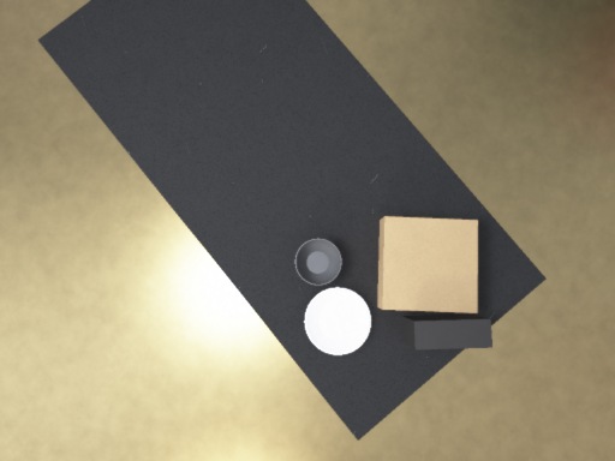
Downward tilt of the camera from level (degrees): 84
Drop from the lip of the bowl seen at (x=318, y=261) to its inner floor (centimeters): 5.0
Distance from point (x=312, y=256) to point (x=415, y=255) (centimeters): 22.1
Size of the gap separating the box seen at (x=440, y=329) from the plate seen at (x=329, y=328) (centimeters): 7.1
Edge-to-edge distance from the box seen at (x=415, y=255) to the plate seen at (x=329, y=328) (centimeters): 2.2
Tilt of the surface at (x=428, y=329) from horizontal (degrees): 0
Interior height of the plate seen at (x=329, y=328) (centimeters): 1.6
